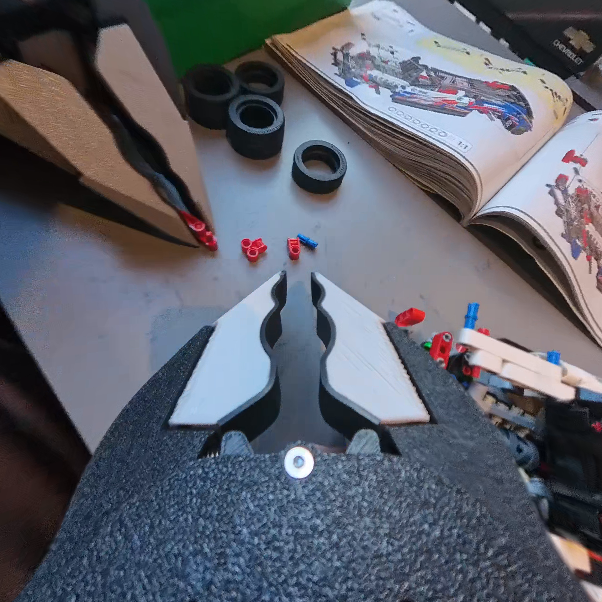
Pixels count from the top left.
The camera sees the surface at [540, 500] at a depth of 119mm.
Ranking the surface at [173, 388] and the surface at [25, 328] by depth, the farther comes out as the surface at [25, 328].
The distance between the lens and the surface at [409, 374] is 76mm.
distance from the surface at [25, 328] to the surface at [173, 388] is roughly 136mm
Measured from the camera, the surface at [214, 316] is 159mm away.
The camera's distance to the surface at [567, 282] comes out to 196mm.
Measured in 3D, the distance from the surface at [567, 282] to the surface at [10, 217] is 392mm.
